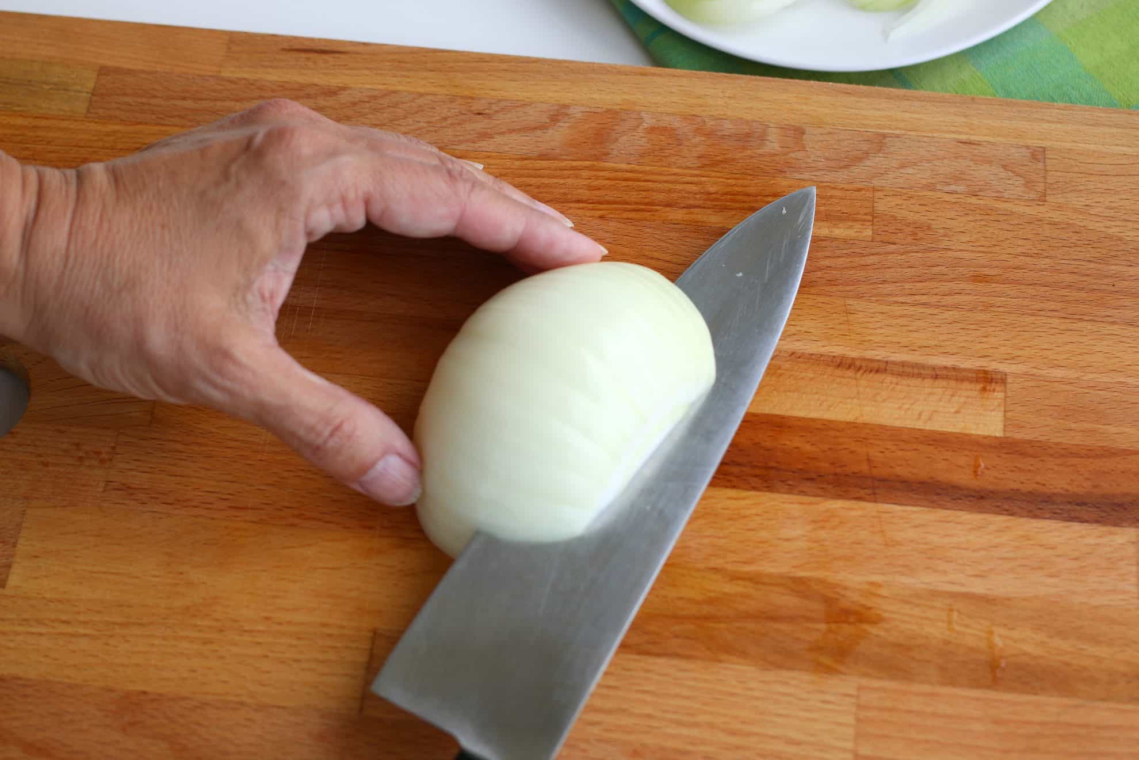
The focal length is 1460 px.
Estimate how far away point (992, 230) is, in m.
0.479
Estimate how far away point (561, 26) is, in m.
0.572
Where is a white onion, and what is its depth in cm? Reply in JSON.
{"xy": [556, 401], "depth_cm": 40.3}
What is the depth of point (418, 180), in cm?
43.6
